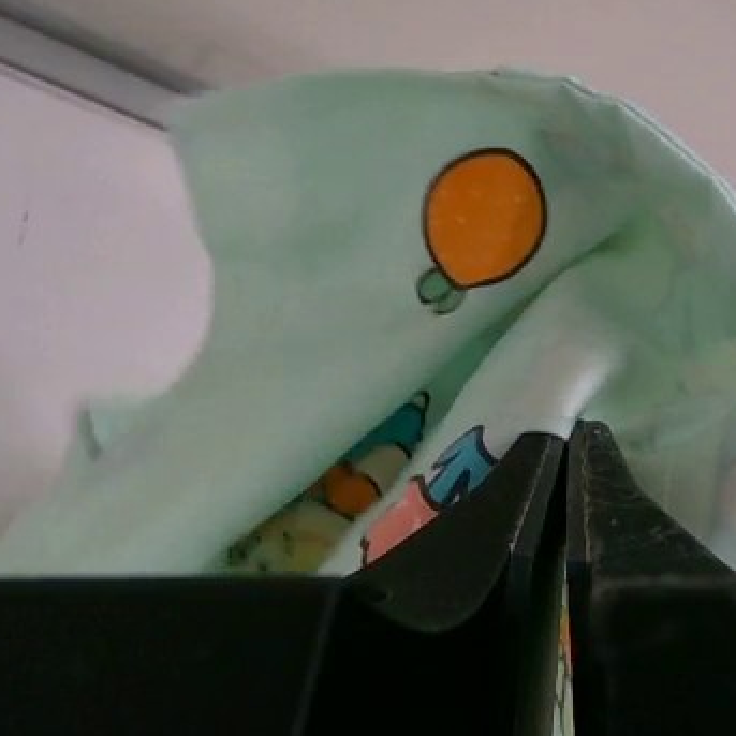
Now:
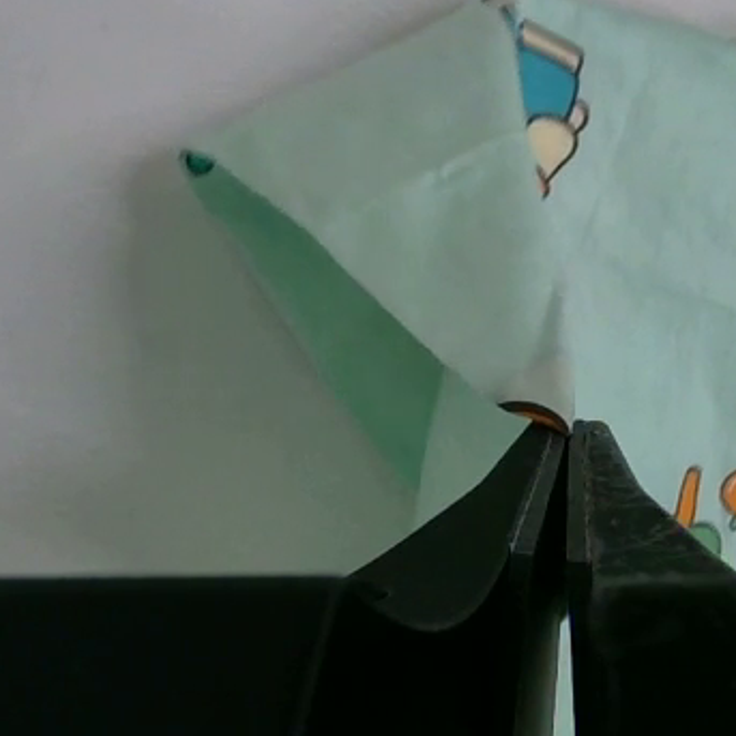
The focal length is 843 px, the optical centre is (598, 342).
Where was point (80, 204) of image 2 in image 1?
out of view
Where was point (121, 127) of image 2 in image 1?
out of view
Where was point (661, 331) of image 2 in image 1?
hidden
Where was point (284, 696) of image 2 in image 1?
on the gripper
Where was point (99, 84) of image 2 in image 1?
out of view
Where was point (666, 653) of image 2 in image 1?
on the gripper
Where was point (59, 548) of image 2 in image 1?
out of view
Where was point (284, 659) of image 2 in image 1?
on the gripper
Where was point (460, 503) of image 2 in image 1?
on the gripper
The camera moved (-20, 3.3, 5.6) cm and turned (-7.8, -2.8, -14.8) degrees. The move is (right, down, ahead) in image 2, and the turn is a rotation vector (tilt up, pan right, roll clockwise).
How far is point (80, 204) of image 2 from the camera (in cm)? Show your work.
Same point in image 1: out of view, so can't triangulate
Depth: about 19.4 cm
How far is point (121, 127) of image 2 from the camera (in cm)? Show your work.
Same point in image 1: out of view, so can't triangulate
Depth: about 19.9 cm
